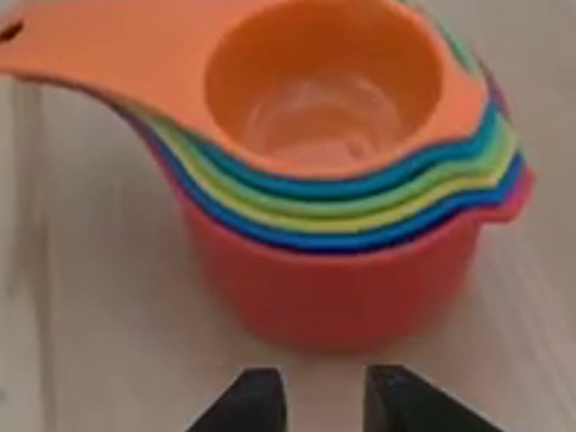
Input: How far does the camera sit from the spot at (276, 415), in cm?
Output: It's about 9.0 cm away.
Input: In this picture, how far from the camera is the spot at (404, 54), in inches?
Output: 9.3 in, roughly.
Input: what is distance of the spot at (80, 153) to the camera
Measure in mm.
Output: Maybe 305 mm.
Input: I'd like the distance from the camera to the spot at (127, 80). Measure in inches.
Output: 8.9 in or so.
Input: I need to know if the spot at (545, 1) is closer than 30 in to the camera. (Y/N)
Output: Y
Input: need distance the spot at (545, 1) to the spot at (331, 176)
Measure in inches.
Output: Approximately 6.4 in.
